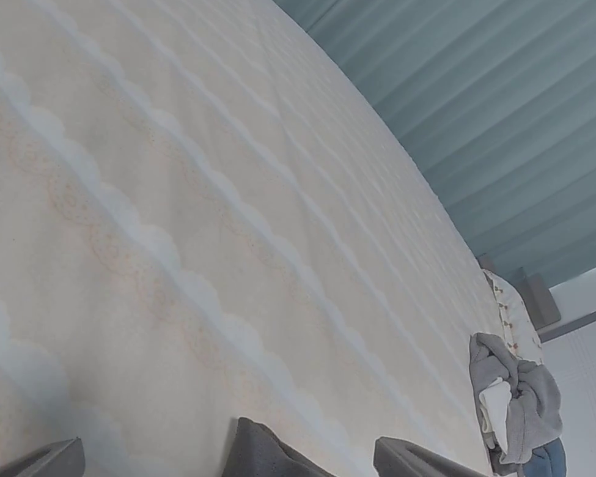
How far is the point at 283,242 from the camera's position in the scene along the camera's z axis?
0.701ft

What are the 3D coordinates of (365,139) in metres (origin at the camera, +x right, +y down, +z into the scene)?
(0.135, -0.195, 0.632)

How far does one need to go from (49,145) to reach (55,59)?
76 millimetres

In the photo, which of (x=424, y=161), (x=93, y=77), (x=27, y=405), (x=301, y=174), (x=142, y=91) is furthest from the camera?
(x=424, y=161)

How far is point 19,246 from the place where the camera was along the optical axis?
0.086m

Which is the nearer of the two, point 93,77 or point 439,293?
point 93,77

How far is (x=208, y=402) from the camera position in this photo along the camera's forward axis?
11.4 cm

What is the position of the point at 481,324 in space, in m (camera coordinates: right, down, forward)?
(0.439, 0.184, 0.700)

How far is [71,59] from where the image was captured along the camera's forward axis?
15.3 centimetres

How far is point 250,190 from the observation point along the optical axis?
0.217 metres

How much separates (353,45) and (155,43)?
1.259 metres

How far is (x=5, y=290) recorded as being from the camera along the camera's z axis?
76 millimetres

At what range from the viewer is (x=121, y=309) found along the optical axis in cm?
10.6

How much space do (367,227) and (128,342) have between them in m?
0.296

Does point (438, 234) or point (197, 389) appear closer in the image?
point (197, 389)

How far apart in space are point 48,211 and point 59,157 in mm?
32

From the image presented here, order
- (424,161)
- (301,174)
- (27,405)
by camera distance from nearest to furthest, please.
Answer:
(27,405) < (301,174) < (424,161)

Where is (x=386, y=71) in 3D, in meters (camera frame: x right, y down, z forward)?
(0.383, -0.694, 1.283)

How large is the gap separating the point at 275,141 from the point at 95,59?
0.534 ft

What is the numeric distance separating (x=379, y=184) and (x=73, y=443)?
511 millimetres

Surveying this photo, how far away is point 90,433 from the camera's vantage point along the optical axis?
74 millimetres

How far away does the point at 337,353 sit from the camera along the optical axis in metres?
0.199

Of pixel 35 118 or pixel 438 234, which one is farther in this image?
pixel 438 234
